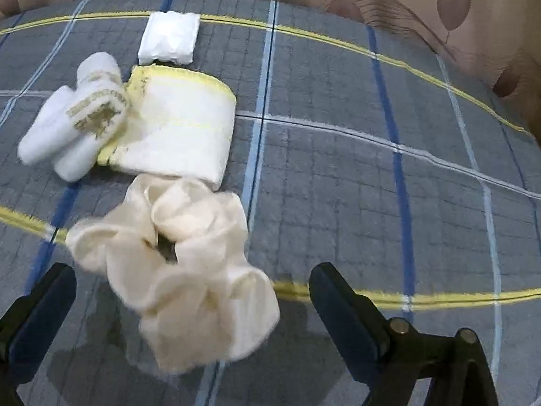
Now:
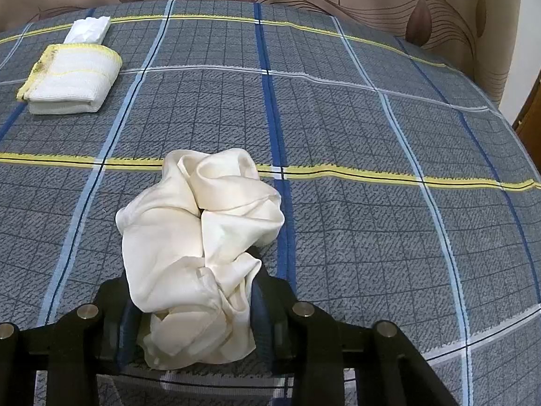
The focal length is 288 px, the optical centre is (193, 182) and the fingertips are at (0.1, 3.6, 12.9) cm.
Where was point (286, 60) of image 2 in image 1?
[407, 125]
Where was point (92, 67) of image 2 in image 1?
[206, 117]
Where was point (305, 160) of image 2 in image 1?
[427, 288]
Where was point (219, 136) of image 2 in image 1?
[362, 254]
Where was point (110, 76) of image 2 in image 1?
[227, 130]
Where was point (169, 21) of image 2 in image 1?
[276, 34]
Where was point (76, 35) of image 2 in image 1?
[159, 37]
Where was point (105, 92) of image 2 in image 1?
[225, 159]
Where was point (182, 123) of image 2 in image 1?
[324, 229]
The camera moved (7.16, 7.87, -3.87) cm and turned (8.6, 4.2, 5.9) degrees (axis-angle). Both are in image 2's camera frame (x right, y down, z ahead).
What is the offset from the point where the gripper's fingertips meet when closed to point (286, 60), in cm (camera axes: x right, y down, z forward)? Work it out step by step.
Match in image 1: (407, 125)
Lens distortion: noticeable, but triangulation still works here
With the camera's turn undone = (407, 125) rotated by (-8.6, -4.2, -5.9) degrees = (367, 152)
Parallax in y = 152 − 60 = 92 px
Pixels from centre = 152 − 182 = -30 px
Depth = (focal length × move down − pixels from centre × move ahead) ÷ parallax = (288 × 7.87 − (-30) × (-3.87)) ÷ 92 = (2266.56 − 116.1) ÷ 92 = 2150.46 ÷ 92 = 23.4 cm
Right of the camera ≈ 8.4 cm
Down from the camera ≈ -11.0 cm
From the fingertips = (right, down, depth) − fingertips = (8.4, -11.0, 23.4) − (0.1, 3.6, 12.9) = (8.3, -14.6, 10.5) cm
Would the fingertips close on that exact spot? no
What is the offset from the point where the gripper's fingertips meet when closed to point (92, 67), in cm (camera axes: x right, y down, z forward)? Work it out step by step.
Match in image 1: (206, 117)
Lens distortion: too large to triangulate
Estimated depth ≈ 20.3 cm
Right of the camera ≈ -7.9 cm
Down from the camera ≈ -9.0 cm
From the fingertips = (right, down, depth) − fingertips = (-7.9, -9.0, 20.3) − (0.1, 3.6, 12.9) = (-8.0, -12.6, 7.4) cm
Would the fingertips close on that exact spot? no
